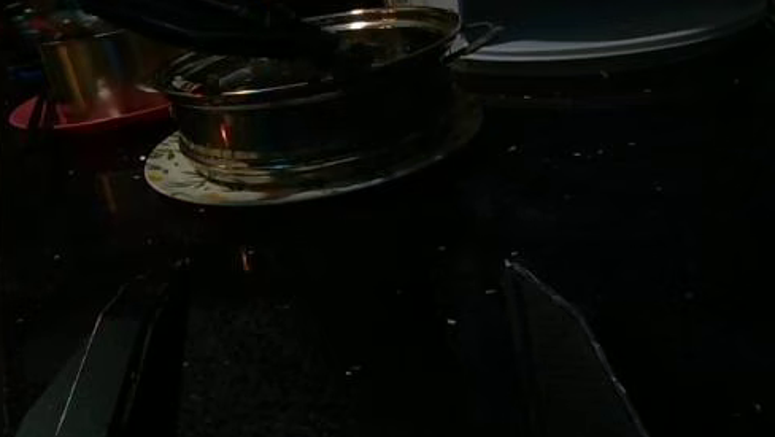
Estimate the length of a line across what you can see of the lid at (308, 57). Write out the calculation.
Actual size ≈ 16.0 cm
Edges: (172, 97), (456, 16)
Size in the image = sqrt((456 - 172)^2 + (97 - 16)^2) = 295 px
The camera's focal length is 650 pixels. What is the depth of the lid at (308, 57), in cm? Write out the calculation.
Distance from the camera = focal length * actual size / size in the image = 650 * 16.0 / 295 = 35.3 cm
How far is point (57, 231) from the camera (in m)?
0.340
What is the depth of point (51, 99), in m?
0.496
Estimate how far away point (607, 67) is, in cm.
42.8
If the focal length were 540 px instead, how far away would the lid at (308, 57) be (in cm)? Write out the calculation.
Distance from the camera = focal length * actual size / size in the image = 540 * 16.0 / 295 = 29.3 cm
